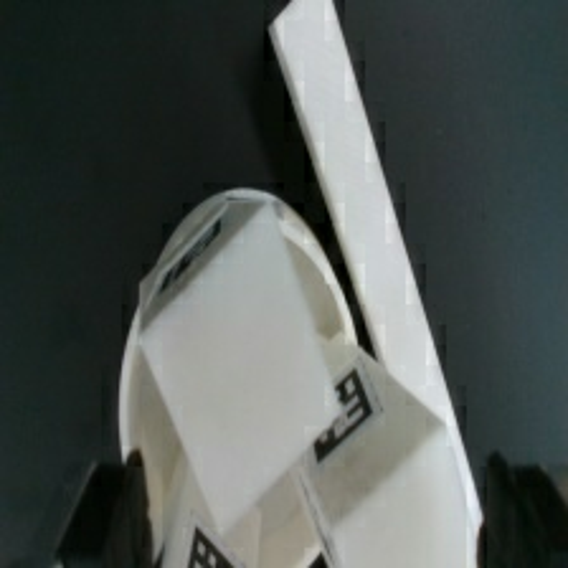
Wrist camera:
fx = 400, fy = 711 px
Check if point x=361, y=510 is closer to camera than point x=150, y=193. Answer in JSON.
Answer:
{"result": true}
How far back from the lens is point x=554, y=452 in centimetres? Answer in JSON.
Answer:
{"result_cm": 22.8}
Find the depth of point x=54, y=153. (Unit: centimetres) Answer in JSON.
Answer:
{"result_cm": 17.2}
